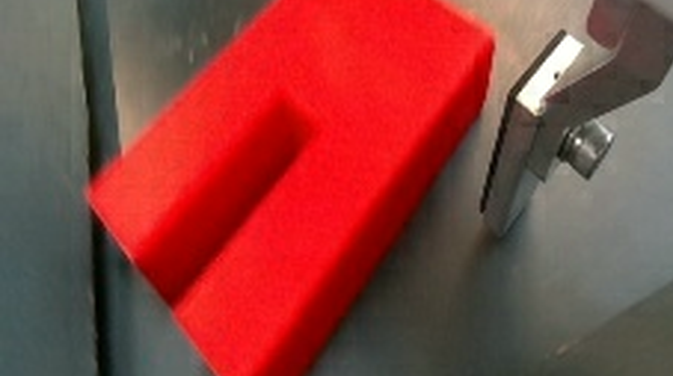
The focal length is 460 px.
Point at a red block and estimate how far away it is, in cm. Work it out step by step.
Location: (262, 202)
Edge pixels: (178, 98), (393, 241)
Size in pixels = sqrt((393 - 178)**2 + (241 - 98)**2) = 258 px
Physical size ~ 7.3 cm
Depth = focal length * physical size / size in pixels = 460 * 7.3 / 258 = 13.0 cm
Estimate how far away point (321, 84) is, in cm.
13.5
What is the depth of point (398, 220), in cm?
13.0
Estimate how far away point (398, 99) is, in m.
0.13
